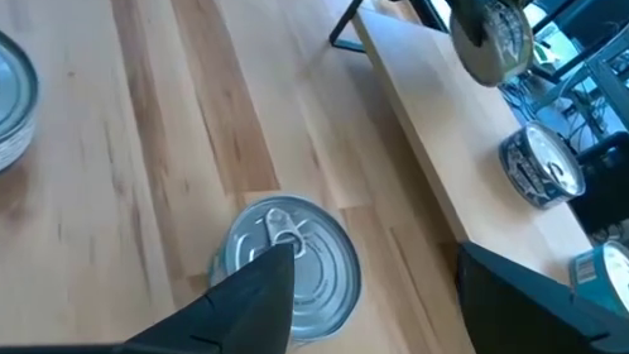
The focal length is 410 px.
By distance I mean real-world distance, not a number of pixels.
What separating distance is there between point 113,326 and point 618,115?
10.411 feet

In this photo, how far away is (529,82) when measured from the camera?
3.128m

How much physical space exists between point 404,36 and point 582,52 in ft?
11.425

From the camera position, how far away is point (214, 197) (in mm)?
263

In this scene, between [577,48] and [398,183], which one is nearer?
[398,183]

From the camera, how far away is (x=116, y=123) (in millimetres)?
257

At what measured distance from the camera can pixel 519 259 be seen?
325mm

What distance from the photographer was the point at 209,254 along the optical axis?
0.795 feet

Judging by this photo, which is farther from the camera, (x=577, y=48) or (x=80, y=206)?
(x=577, y=48)

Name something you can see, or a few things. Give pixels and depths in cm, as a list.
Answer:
- silver-lidded tin (323, 273): 23.8 cm

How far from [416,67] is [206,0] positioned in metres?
0.201

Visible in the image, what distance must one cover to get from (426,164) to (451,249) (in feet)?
0.272

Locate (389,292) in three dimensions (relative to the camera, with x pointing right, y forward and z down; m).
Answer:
(0.055, 0.296, 0.085)

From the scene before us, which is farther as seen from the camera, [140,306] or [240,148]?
[240,148]

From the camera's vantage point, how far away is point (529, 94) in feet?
9.993

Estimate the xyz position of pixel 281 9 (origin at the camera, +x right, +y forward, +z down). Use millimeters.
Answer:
(-32, 412, -165)

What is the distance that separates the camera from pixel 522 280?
78 mm

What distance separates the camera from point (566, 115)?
3.034m
